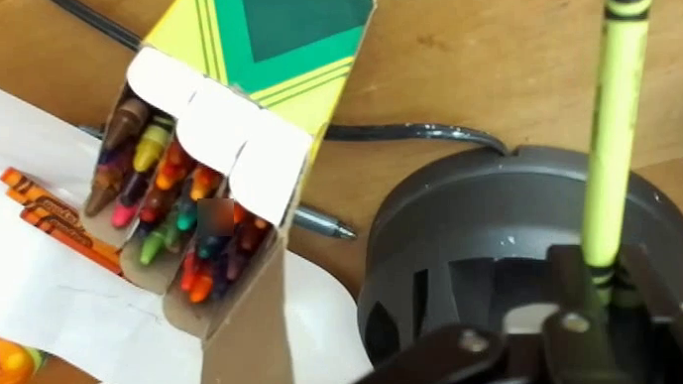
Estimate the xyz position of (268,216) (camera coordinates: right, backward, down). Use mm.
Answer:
(-19, -206, 7)

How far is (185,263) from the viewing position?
0.815 feet

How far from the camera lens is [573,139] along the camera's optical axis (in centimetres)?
30.9

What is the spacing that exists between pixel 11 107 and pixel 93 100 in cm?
3.9

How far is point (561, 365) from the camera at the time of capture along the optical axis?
107 mm

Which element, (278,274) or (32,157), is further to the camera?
(32,157)

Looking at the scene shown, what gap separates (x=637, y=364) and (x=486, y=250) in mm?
159

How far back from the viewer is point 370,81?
31.6 cm

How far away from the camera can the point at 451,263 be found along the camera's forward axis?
298 millimetres

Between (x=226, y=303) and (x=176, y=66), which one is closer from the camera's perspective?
(x=176, y=66)

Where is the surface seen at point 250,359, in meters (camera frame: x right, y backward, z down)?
(-0.025, -0.212, 0.048)

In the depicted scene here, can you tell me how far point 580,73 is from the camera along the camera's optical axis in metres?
0.285

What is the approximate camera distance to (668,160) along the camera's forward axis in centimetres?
30.3

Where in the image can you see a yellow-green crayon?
(620, 104)

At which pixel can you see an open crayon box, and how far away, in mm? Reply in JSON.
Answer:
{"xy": [298, 25], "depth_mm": 251}

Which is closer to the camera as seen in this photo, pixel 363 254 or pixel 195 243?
pixel 195 243

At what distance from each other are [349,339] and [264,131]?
236 mm

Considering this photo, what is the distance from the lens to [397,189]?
1.153 ft

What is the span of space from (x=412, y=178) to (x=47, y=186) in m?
0.203
